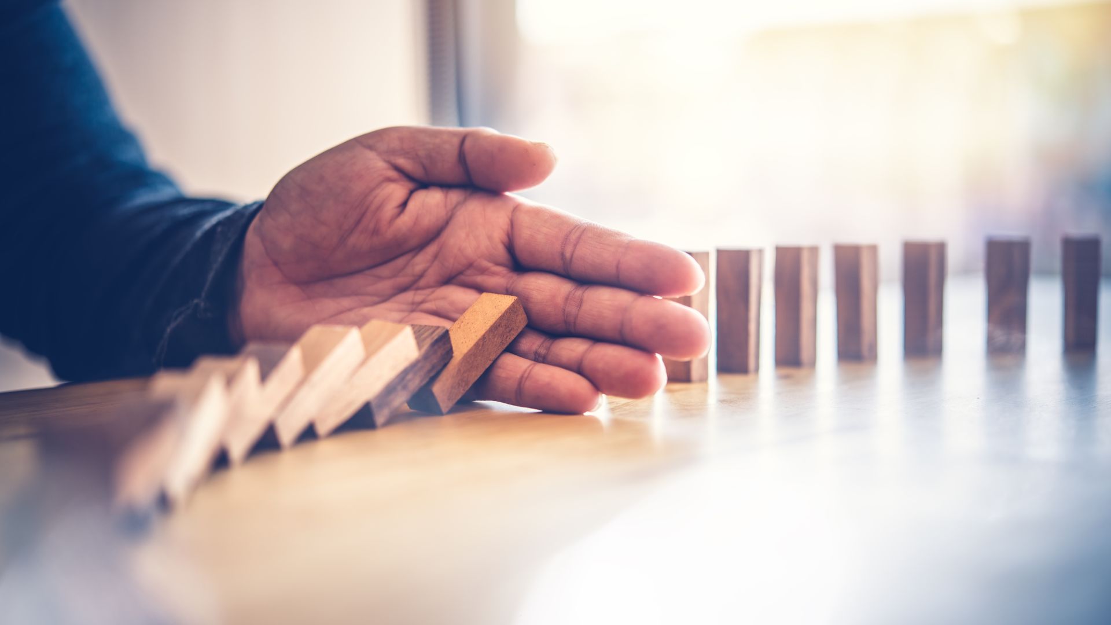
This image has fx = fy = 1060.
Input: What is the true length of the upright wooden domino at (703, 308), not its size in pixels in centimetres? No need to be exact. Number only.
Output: 5
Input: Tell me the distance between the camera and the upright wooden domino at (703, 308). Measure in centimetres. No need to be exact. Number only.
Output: 43
